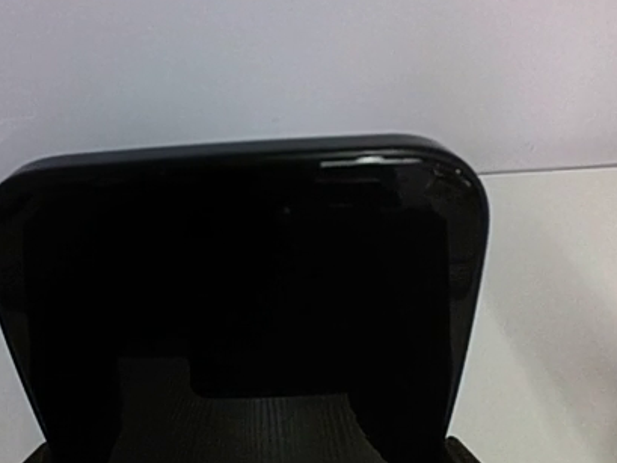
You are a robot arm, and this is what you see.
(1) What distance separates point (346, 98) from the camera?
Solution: 37.8 cm
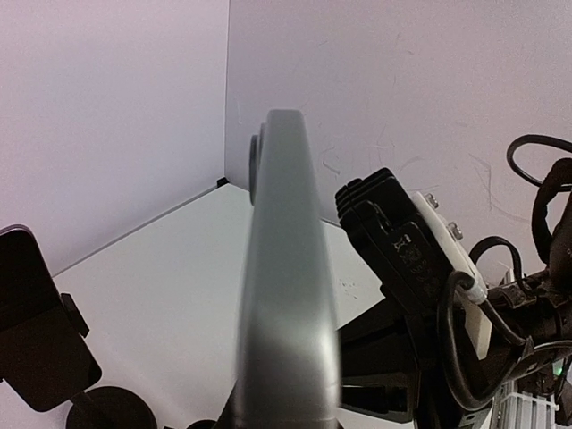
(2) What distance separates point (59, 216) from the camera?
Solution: 45.7 cm
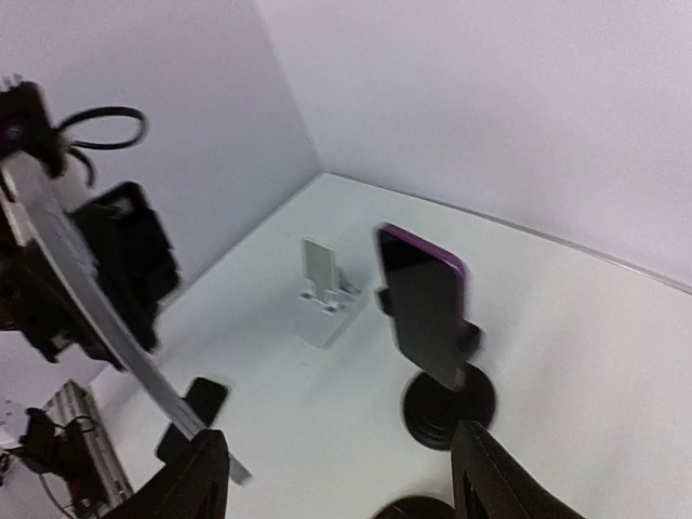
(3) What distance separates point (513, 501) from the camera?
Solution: 6.2 cm
